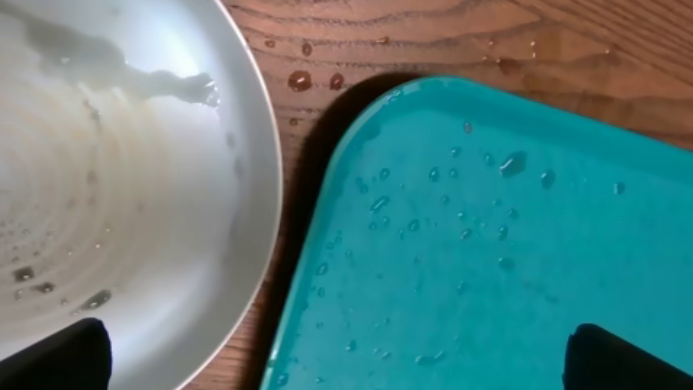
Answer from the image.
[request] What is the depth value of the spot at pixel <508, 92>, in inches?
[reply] 8.4 inches.
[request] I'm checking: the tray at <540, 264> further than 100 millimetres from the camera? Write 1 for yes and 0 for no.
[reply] 1
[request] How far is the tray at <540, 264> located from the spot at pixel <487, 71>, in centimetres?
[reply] 10.9 centimetres.
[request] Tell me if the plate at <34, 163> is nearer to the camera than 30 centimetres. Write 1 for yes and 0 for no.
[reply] 1
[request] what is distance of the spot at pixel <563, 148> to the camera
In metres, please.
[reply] 0.233 metres.
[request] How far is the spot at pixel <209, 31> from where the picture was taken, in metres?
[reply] 0.144 metres.
